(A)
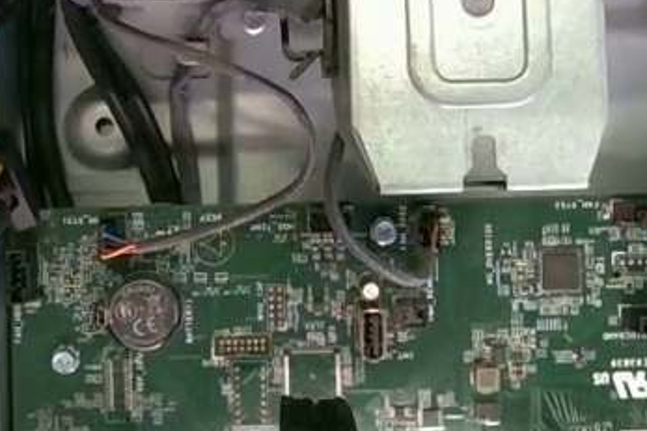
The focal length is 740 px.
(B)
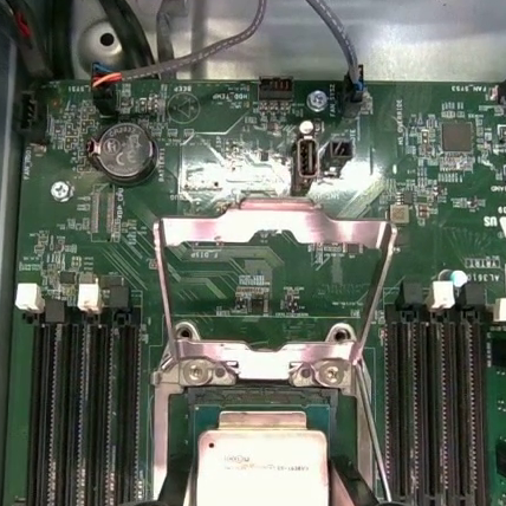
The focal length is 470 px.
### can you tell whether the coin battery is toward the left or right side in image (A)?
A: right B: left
B

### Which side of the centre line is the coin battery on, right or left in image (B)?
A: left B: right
A

